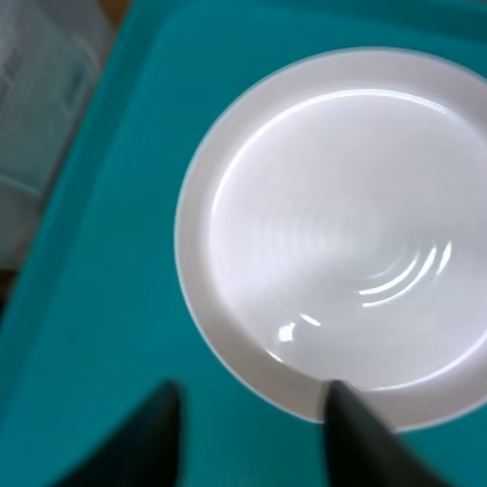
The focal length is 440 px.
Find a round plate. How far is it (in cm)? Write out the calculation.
Pixel: (378, 229)
Edges: (359, 389), (397, 51)
Size in the image = sqrt((397 - 359)^2 + (389 - 51)^2) = 340 px
Real size: about 17.4 cm
Depth = focal length * real size / size in the image = 440 * 17.4 / 340 = 22.5 cm
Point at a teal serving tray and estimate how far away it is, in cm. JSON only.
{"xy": [98, 333], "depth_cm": 25.0}
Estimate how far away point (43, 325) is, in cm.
25.6
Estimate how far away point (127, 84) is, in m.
0.27
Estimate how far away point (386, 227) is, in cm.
22.7
